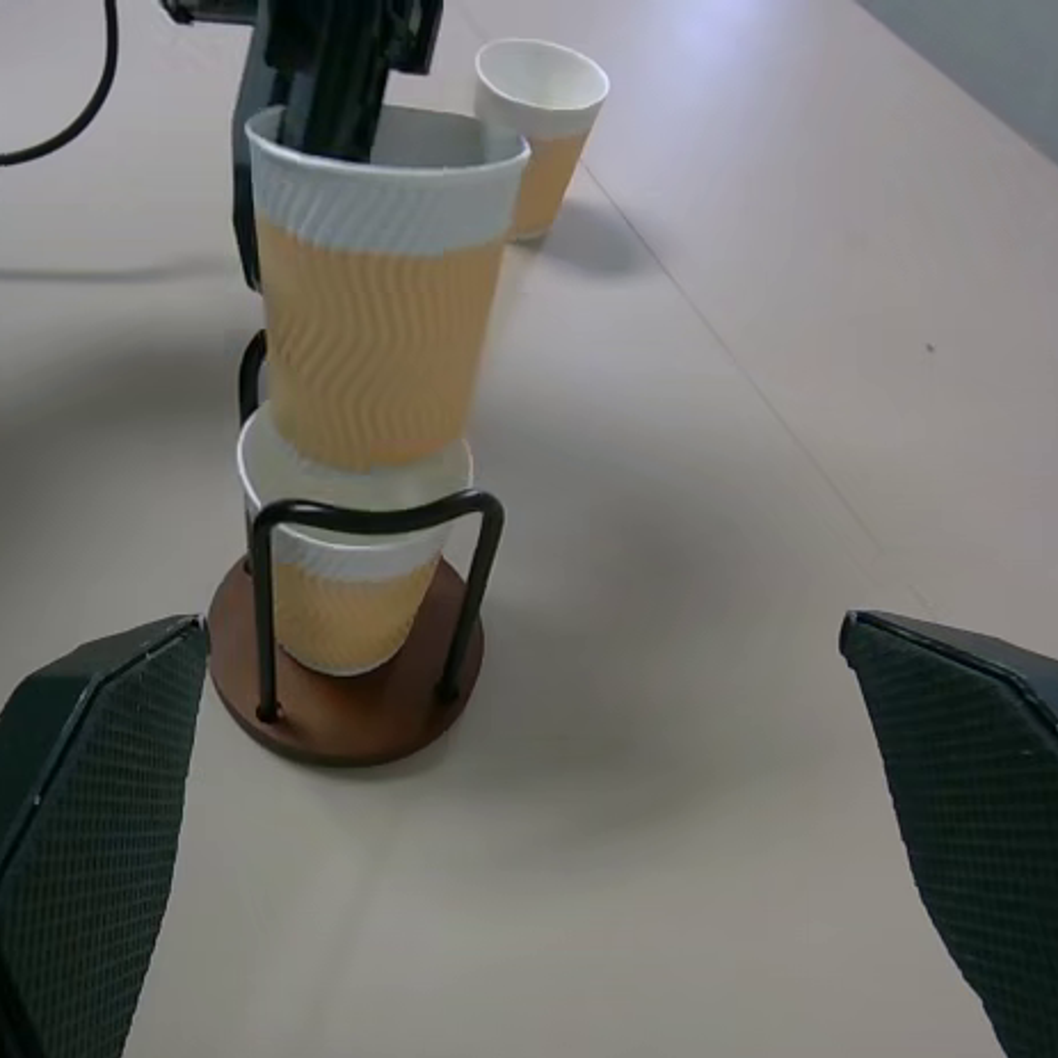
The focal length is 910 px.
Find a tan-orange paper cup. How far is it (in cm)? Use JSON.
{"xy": [380, 252], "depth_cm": 19.2}
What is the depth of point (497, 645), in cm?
34.4
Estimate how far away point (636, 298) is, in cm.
48.7
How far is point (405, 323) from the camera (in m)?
0.21
